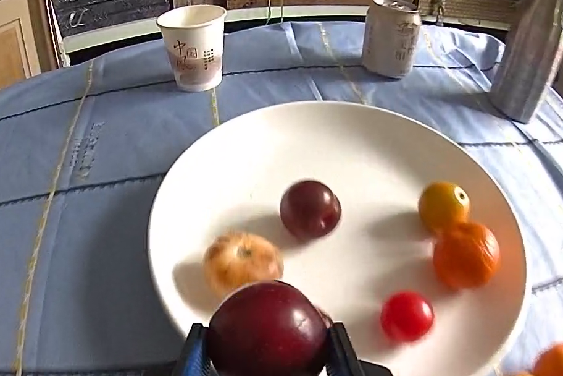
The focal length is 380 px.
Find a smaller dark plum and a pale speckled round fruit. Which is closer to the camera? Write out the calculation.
Smaller dark plum: at (310, 209), depth ≈ 23.4 cm
Pale speckled round fruit: at (242, 260), depth ≈ 20.8 cm
Depths: 20.8 < 23.4
Answer: pale speckled round fruit
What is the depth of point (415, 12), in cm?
34.7
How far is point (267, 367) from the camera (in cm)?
10.6
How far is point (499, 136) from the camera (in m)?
0.35
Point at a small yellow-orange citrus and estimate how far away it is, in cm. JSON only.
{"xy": [443, 206], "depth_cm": 23.6}
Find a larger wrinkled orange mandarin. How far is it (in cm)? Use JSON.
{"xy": [465, 254], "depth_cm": 20.6}
